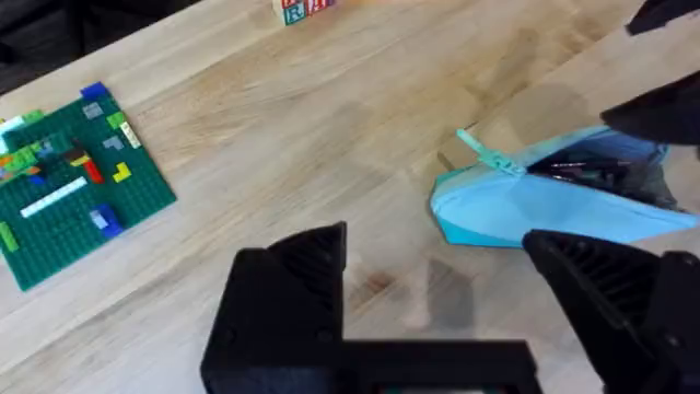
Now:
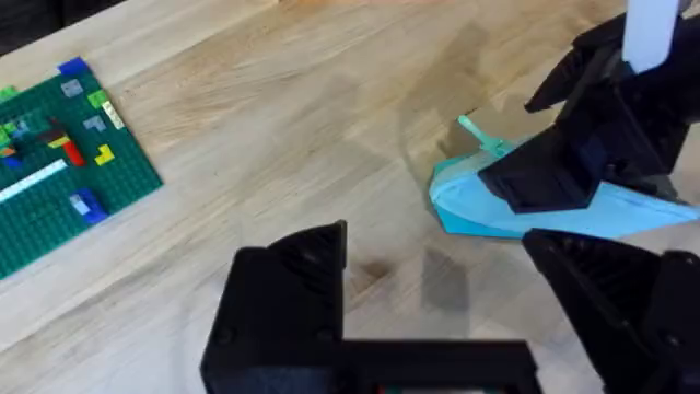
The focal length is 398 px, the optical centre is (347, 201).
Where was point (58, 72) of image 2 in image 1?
[80, 96]
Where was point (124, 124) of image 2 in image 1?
[140, 143]
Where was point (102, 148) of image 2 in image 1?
[119, 166]
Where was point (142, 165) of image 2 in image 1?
[157, 182]
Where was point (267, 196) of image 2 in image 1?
[275, 209]
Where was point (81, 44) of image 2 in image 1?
[101, 69]
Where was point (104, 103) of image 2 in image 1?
[122, 124]
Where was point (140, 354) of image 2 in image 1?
[153, 362]
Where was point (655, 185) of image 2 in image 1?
[654, 194]
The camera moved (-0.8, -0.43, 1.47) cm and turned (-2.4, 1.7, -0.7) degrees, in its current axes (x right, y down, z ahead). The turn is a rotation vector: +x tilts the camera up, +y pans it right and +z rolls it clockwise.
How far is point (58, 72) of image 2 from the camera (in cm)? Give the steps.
In image 1: (80, 96)
Lens distortion: small
With the camera's turn undone = (80, 96) rotated by (2.4, -1.7, 0.7) degrees = (61, 72)
Shift in x = 61 - 58 = 3 px, too small to triangulate
Depth by eye ≈ 41.2 cm
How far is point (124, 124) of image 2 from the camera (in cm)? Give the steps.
In image 1: (140, 143)
Lens distortion: small
With the camera's turn undone = (140, 143) rotated by (2.4, -1.7, 0.7) degrees = (124, 122)
Shift in y = 122 - 124 = -2 px, too small to triangulate
Depth by eye ≈ 40.2 cm
